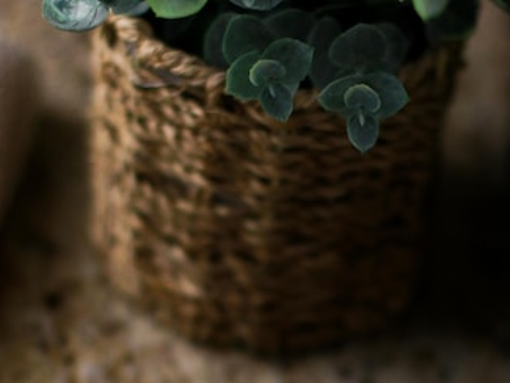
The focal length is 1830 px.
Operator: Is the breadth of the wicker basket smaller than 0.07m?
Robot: nope
